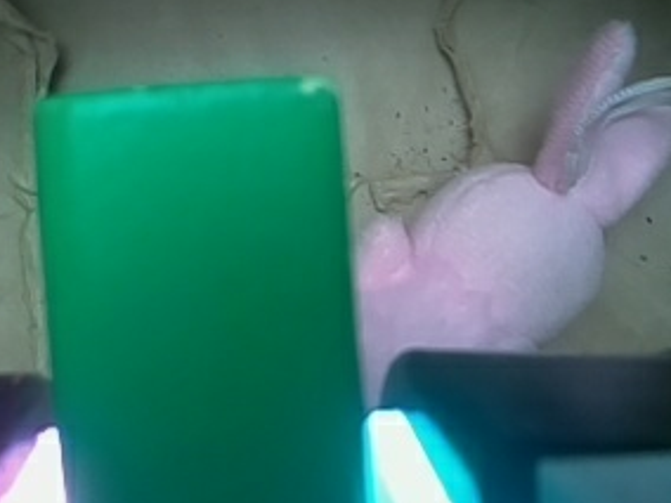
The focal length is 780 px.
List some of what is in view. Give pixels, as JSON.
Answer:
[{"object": "green block", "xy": [192, 376]}]

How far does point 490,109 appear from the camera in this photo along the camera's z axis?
175mm

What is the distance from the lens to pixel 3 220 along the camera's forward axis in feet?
0.553

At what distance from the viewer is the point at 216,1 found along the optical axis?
0.169m

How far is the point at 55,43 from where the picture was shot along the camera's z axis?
16.7cm

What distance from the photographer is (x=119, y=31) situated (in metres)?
0.168

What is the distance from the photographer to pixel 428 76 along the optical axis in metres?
0.174

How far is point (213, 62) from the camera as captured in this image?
0.172 metres

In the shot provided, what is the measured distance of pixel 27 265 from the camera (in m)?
0.170
